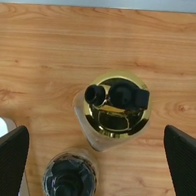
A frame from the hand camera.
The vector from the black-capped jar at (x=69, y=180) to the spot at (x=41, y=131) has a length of 154 millimeters.
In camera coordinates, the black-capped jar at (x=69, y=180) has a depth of 252 millimeters.
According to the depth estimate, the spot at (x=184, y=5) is 425 millimeters from the camera.
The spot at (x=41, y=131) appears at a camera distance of 392 millimeters.
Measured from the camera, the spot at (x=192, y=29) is 410 millimeters away.
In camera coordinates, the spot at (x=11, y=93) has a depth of 399 millimeters.
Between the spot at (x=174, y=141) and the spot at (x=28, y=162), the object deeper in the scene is the spot at (x=28, y=162).
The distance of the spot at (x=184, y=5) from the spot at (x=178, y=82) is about 130 millimeters.
